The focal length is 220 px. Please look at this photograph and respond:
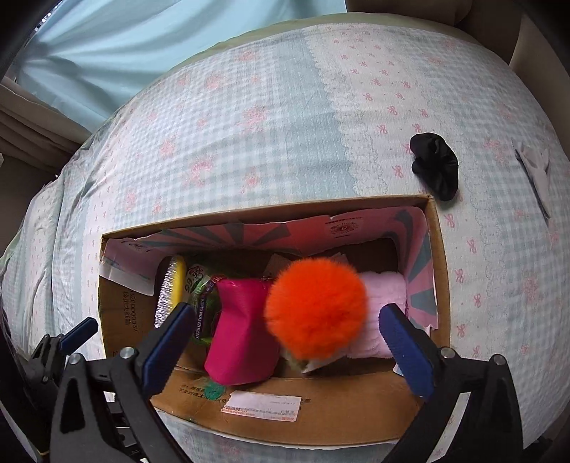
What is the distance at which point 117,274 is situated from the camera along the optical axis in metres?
0.200

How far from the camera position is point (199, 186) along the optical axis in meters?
0.284

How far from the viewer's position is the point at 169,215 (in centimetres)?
29.0

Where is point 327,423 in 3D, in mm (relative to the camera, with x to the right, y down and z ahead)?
(31, 135, 122)

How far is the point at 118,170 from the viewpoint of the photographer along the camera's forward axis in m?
0.367

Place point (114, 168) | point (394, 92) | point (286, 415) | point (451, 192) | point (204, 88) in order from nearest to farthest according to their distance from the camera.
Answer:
point (286, 415) → point (451, 192) → point (394, 92) → point (204, 88) → point (114, 168)

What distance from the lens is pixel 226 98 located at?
307mm

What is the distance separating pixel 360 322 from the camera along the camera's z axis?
137 mm

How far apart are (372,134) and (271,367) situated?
0.939 feet

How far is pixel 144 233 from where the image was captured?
17.8 cm

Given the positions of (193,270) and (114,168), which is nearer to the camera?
(193,270)

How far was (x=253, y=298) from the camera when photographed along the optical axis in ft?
0.560

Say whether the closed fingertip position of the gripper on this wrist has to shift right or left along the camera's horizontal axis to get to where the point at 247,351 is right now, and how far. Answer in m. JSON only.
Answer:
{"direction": "left", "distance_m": 0.033}

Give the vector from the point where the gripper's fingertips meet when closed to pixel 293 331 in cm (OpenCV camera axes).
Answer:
(0.4, 2.2, 1.0)

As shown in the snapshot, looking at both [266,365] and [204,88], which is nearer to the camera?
[266,365]

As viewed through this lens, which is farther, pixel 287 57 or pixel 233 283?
pixel 287 57

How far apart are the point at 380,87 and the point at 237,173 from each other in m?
0.244

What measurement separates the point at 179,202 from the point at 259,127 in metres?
0.157

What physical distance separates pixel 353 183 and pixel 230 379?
0.233 meters

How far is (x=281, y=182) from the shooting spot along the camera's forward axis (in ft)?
0.822

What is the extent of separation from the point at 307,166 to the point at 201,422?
28.3 centimetres

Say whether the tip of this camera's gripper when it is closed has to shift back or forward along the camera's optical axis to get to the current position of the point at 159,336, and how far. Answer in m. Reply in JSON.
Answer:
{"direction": "back", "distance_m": 0.051}

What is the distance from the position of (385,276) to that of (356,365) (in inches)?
3.77

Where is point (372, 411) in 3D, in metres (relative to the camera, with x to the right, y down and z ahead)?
(0.068, 0.131, 0.124)

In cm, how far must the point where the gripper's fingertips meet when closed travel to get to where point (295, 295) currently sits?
1.7

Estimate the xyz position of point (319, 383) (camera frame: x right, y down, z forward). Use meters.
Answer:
(0.033, 0.134, 0.179)

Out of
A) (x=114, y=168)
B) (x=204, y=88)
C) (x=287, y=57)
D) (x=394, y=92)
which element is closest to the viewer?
(x=394, y=92)
